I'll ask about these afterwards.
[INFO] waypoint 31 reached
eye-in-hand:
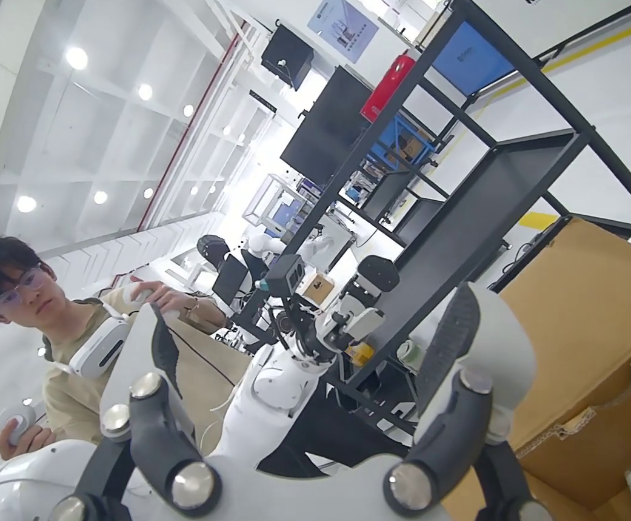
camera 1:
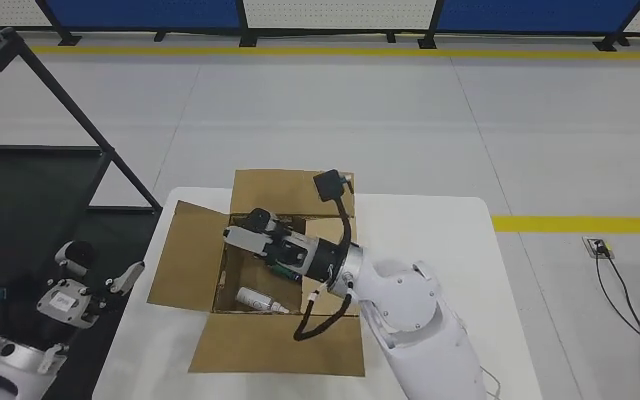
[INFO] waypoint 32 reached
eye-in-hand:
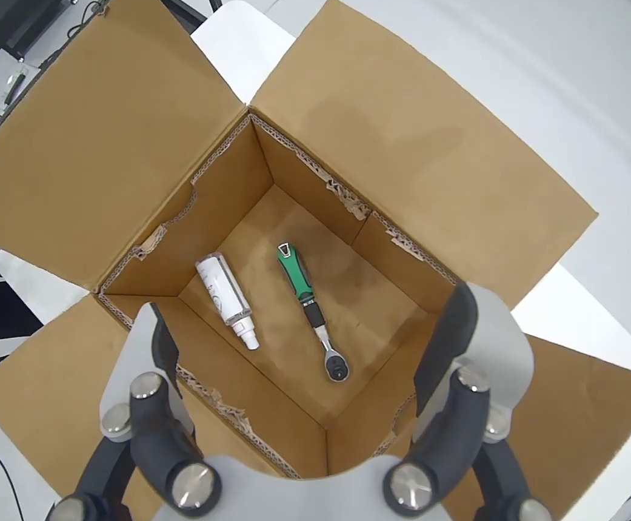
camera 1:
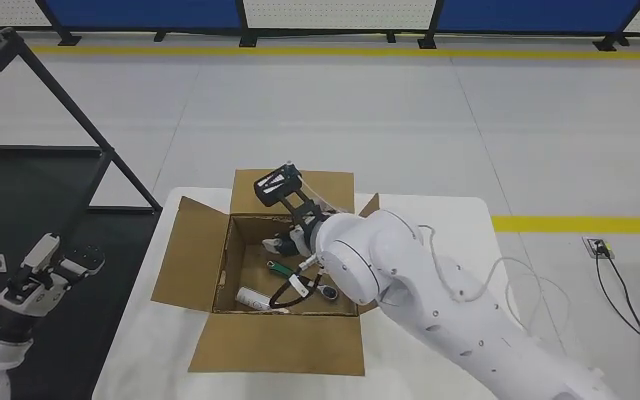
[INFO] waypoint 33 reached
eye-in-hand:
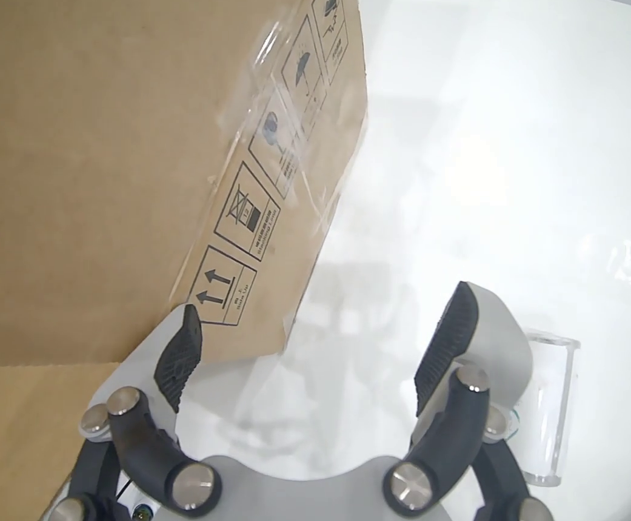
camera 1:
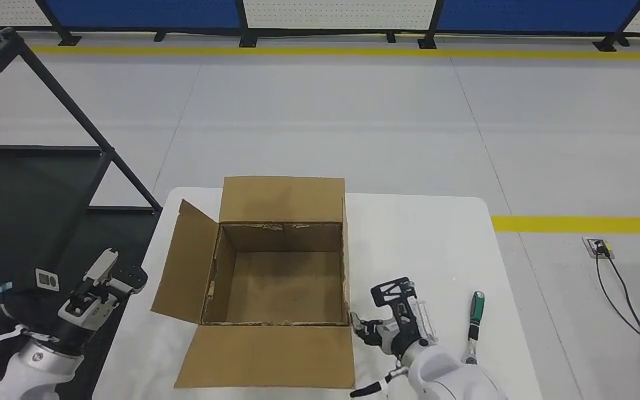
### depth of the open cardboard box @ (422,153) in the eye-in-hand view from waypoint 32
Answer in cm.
Approximately 25.8 centimetres

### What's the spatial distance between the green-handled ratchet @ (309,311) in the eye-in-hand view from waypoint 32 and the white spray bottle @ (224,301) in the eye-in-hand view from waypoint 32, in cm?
Approximately 11.1 centimetres

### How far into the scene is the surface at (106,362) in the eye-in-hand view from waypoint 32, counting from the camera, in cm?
Approximately 25.1 centimetres

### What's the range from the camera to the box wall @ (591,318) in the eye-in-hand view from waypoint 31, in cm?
Approximately 25.4 centimetres

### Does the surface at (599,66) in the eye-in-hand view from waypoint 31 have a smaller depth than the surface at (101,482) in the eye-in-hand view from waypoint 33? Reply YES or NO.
NO

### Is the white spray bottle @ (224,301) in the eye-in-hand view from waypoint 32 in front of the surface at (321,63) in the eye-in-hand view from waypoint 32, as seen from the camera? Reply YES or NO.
NO

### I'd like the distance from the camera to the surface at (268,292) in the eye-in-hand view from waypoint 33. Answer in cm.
Approximately 20.2 centimetres

